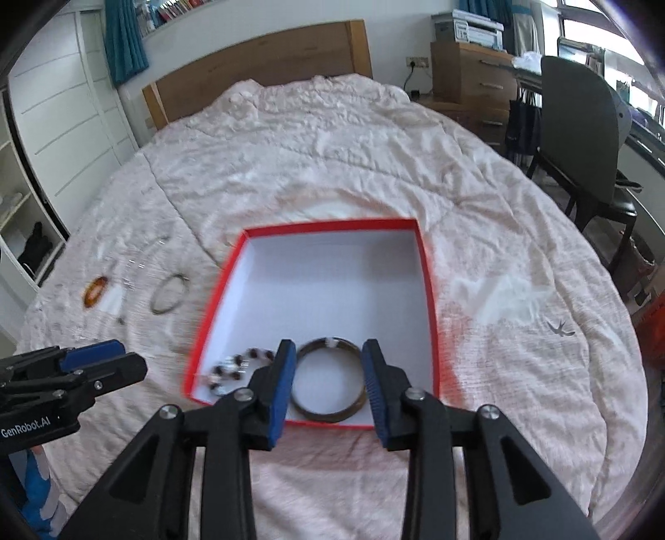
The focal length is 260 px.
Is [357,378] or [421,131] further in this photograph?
[421,131]

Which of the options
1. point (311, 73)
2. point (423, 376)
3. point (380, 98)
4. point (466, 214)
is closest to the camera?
point (423, 376)

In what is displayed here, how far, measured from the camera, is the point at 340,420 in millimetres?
181

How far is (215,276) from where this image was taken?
30.4cm

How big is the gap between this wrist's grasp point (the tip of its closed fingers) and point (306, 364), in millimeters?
100

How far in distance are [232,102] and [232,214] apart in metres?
1.03

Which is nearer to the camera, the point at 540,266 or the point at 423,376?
the point at 423,376

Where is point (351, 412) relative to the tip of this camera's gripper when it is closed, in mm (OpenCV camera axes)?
(17, 69, 54)

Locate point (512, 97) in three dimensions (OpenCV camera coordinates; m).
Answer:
(1.192, -1.184, 1.004)

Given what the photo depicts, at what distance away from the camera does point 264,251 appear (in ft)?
1.03

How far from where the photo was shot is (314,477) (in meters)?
0.14

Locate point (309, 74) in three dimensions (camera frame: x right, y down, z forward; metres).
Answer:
(-0.125, -1.302, 1.235)

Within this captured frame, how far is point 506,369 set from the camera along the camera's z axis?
0.17 metres

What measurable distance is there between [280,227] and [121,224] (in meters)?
0.54

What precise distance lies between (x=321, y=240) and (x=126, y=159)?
1982 mm

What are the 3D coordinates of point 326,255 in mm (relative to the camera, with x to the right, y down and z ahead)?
(-4, -29, 299)

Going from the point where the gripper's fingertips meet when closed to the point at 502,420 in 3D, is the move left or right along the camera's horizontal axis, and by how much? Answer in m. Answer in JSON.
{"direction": "right", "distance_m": 0.051}

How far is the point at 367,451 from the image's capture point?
162 millimetres

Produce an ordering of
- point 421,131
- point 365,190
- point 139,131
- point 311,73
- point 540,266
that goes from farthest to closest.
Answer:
point 139,131 → point 311,73 → point 421,131 → point 365,190 → point 540,266

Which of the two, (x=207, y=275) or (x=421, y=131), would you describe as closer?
(x=207, y=275)

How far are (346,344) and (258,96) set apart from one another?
1328 mm

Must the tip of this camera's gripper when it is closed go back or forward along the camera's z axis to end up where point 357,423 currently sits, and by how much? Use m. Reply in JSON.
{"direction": "forward", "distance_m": 0.052}

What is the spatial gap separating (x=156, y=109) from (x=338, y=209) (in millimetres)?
1905

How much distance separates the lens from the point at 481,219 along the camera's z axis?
28.8cm

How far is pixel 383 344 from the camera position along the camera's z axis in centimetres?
21.9

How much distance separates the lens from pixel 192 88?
1180mm

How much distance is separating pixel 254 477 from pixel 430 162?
1.641ft
